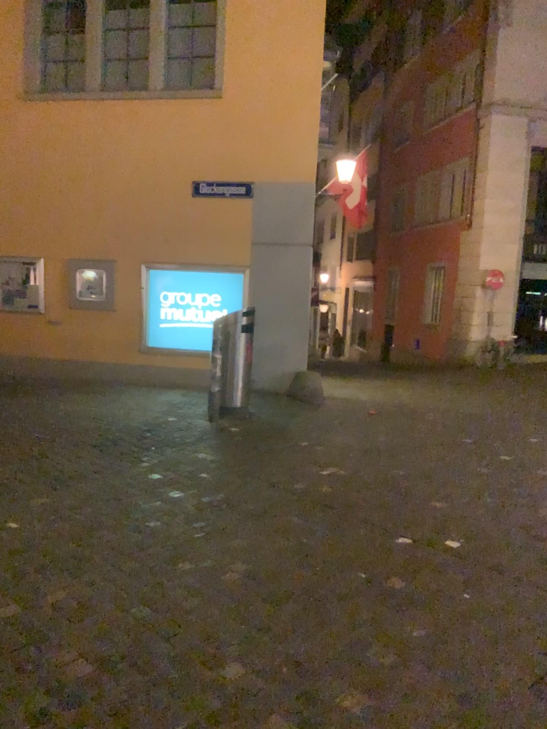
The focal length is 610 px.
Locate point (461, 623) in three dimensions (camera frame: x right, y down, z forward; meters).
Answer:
(0.86, 1.22, 2.78)

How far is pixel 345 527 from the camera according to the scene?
387cm

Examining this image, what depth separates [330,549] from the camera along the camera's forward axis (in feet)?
11.6

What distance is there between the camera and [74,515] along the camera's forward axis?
3857mm

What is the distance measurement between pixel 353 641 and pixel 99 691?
1048mm

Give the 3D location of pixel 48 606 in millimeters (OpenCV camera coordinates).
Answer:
(-1023, 1143, 2783)

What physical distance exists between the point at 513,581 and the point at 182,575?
174cm

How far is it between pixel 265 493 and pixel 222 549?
103 cm

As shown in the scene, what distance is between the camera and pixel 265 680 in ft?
7.64

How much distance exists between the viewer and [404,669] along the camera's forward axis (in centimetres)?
242

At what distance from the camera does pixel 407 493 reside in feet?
15.0

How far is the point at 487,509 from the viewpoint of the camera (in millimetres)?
4289

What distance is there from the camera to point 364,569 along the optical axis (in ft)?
10.8

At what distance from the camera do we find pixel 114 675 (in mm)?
2332

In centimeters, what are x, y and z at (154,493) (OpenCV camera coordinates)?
(-85, 97, 436)
